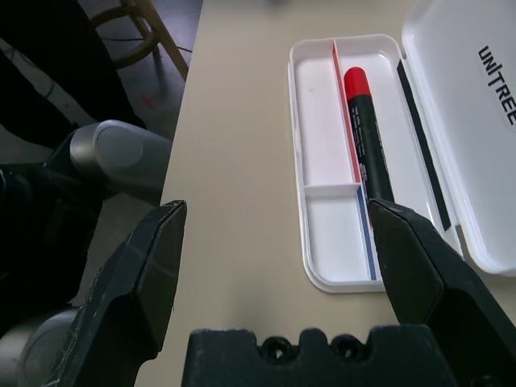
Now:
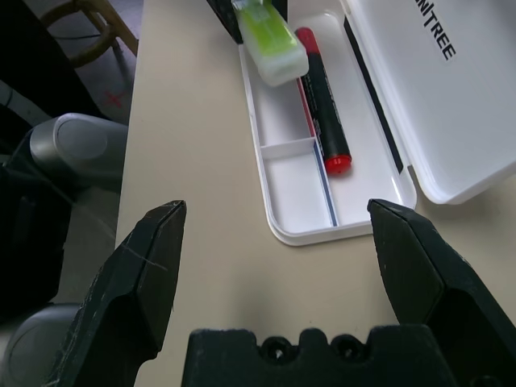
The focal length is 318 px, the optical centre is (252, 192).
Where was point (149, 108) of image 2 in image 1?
[194, 131]
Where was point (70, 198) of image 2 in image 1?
[100, 202]
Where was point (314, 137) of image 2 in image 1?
[359, 183]
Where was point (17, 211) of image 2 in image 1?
[51, 212]
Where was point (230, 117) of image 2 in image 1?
[275, 150]
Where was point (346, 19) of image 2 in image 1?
[400, 64]
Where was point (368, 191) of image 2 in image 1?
hidden
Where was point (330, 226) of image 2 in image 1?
[368, 279]
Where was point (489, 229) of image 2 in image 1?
out of view
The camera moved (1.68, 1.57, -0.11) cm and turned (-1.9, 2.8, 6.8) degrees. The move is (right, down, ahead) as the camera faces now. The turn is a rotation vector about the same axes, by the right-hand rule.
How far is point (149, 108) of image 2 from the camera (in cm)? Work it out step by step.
Same point in image 1: (194, 131)
Lens distortion: small
Corrected for the turn = (194, 131) rotated by (1.9, -2.8, -6.8) degrees = (170, 128)
Disparity in x = 170 - 149 = 21 px
Pixels from centre = 170 - 252 = -82 px
Depth = (focal length × move right - pixels from centre × move ahead) / disparity = (318 × 1.68 - (-82) × (-0.11)) / 21 = (534.24 - 9.02) / 21 = 525.22 / 21 = 25.0 cm
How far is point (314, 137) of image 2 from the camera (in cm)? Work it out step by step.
Same point in image 1: (359, 183)
Lens distortion: small
Corrected for the turn = (359, 183) rotated by (1.9, -2.8, -6.8) degrees = (340, 161)
Disparity in x = 340 - 314 = 26 px
Pixels from centre = 340 - 252 = 88 px
Depth = (focal length × move right - pixels from centre × move ahead) / disparity = (318 × 1.68 - 88 × (-0.11)) / 26 = (534.24 - (-9.68)) / 26 = 543.92 / 26 = 20.9 cm
